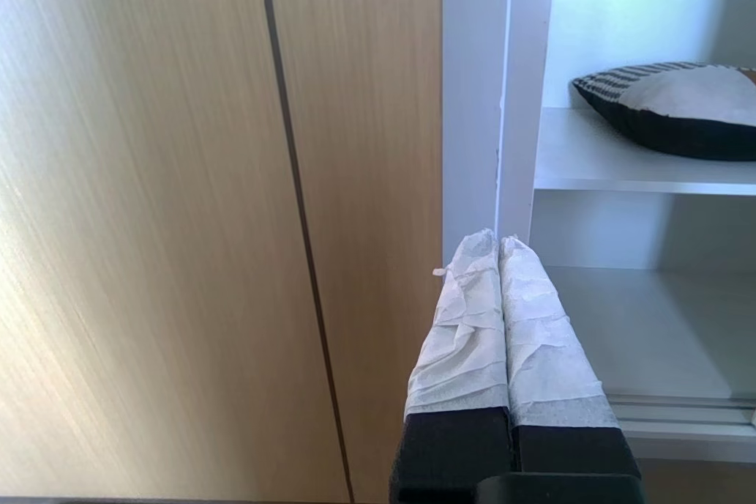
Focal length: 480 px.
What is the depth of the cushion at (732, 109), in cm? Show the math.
Actual span ≈ 15.7 cm
Opposite edges: (728, 160), (737, 68)
Span in pixels = √((737 - 728)² + (160 - 68)²) = 92 px
Distance = focal length × actual span / span in pixels = 480 × 15.7 / 92 = 81.9 cm
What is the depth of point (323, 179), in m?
0.615
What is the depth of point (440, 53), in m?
0.535
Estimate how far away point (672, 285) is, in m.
1.247
